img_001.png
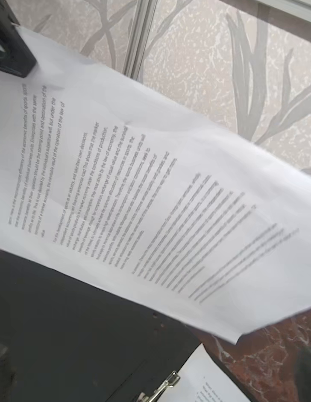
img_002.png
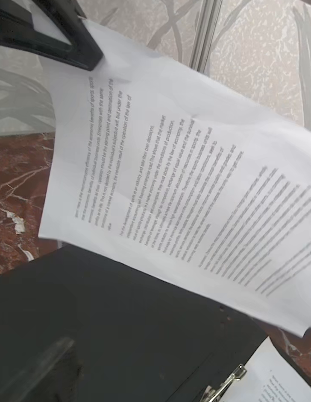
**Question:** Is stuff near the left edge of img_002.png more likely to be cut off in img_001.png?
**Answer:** Yes.

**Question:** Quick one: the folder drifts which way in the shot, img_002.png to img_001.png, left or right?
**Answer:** Left.

